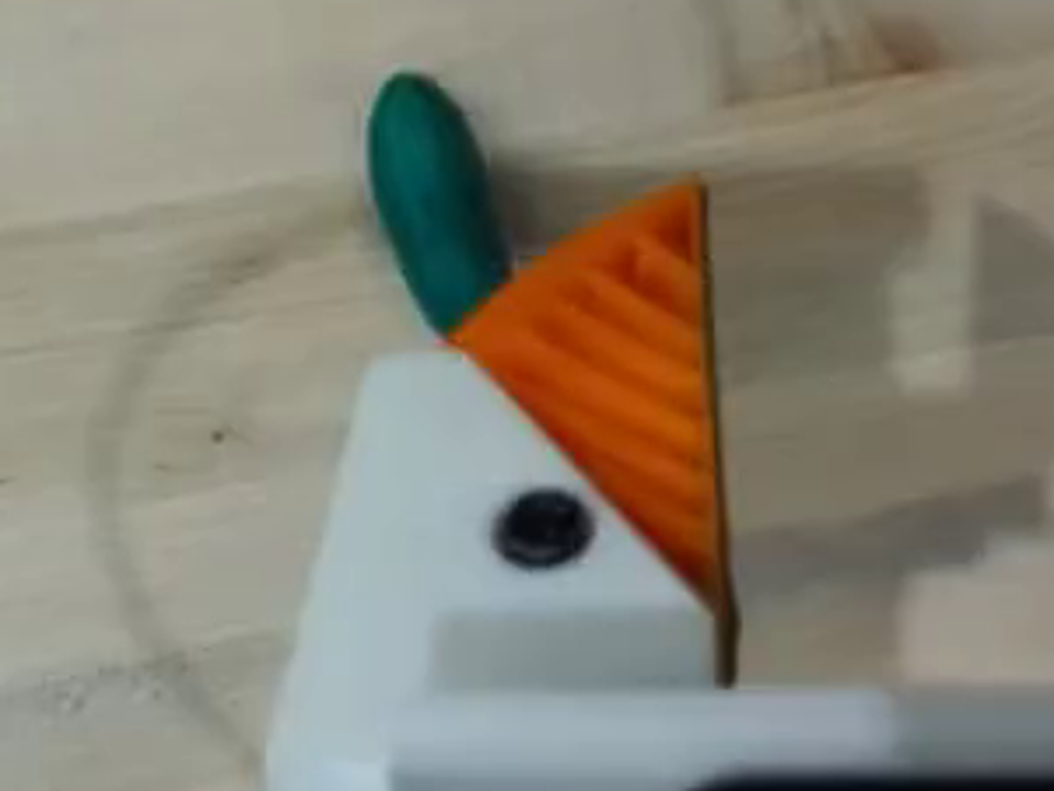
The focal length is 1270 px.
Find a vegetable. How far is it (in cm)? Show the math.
Position in the image: (428, 197)
Opposite edges: (380, 215), (491, 183)
Apparent size = sqrt((491 - 380)^2 + (215 - 183)^2) = 116 px
Actual size ≈ 3.5 cm
Depth = focal length * actual size / apparent size = 1270 * 3.5 / 116 = 38.3 cm
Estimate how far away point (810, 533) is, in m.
0.408
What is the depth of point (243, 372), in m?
0.407
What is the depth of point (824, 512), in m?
0.410
